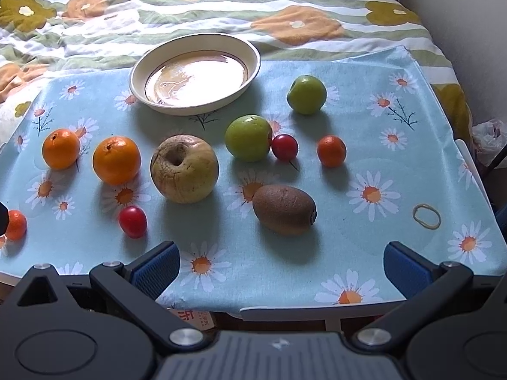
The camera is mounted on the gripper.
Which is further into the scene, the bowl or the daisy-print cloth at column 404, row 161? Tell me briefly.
The bowl sits farther back.
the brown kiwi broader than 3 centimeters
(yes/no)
yes
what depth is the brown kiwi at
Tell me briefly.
Around 30.5 centimeters.
